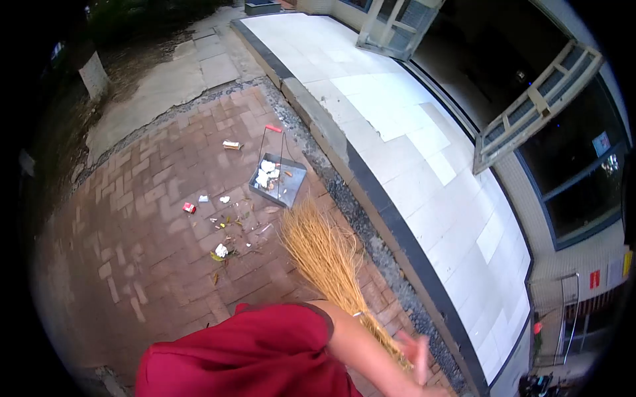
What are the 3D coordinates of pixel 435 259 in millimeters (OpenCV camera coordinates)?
(772, 441, 1271)

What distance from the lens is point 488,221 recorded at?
1584 millimetres

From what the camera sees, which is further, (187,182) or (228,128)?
(228,128)

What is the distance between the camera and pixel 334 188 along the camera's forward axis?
1.485m

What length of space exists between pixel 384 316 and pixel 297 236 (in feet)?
3.014

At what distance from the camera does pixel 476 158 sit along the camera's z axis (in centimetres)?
179.3

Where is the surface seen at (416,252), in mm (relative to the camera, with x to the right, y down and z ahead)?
(613, 377, 1278)

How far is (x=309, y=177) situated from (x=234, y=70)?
158.7 centimetres

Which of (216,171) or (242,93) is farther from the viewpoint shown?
(242,93)

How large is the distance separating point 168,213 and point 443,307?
210.4 cm

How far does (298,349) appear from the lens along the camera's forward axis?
171 mm

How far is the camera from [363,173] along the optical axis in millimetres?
1415

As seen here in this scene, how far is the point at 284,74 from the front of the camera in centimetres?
164.1

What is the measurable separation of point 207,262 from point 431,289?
1511mm

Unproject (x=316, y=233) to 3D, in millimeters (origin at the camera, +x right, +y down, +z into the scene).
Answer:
(-45, 140, 796)

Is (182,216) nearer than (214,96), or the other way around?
(182,216)

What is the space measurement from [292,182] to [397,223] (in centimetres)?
78.2

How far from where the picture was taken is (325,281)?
1.835 ft

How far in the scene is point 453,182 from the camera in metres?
1.644

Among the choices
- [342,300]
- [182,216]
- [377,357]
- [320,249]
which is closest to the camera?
[377,357]

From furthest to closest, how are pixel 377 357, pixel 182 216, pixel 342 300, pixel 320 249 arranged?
1. pixel 182 216
2. pixel 320 249
3. pixel 342 300
4. pixel 377 357

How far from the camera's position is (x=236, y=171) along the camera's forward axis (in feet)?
4.411

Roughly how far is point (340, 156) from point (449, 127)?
145.7 cm
